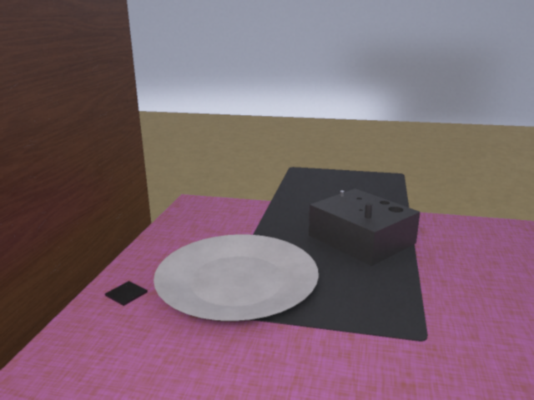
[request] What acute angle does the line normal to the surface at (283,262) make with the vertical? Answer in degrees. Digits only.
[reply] 17
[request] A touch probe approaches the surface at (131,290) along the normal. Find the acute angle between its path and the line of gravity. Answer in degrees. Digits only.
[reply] 0
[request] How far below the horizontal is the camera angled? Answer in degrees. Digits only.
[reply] 22
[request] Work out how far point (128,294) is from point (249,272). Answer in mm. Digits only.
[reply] 193
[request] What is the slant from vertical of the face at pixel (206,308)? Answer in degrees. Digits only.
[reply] 74
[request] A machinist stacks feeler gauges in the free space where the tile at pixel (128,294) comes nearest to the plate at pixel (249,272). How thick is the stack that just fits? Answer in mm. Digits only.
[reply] 21
